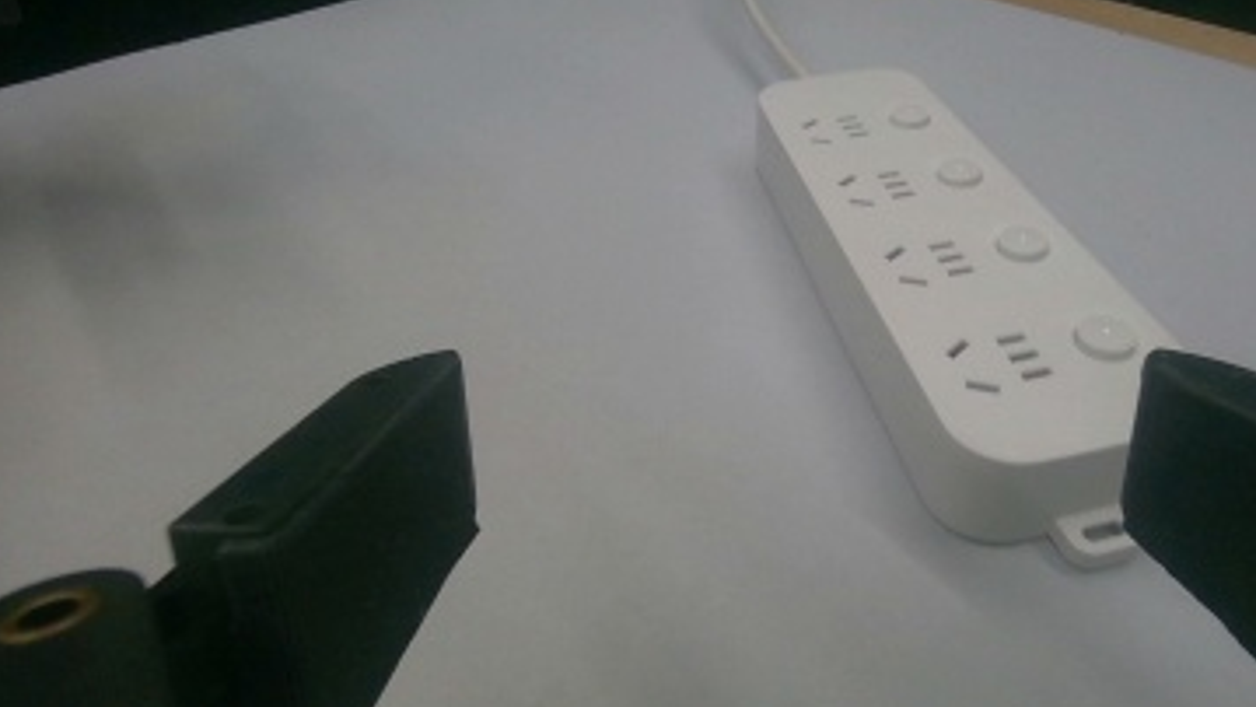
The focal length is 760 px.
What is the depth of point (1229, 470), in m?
0.08
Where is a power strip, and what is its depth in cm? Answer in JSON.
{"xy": [998, 334], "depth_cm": 19.2}
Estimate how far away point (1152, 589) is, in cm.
17.3
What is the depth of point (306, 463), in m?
0.07
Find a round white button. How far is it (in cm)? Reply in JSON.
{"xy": [960, 173], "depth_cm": 24.7}
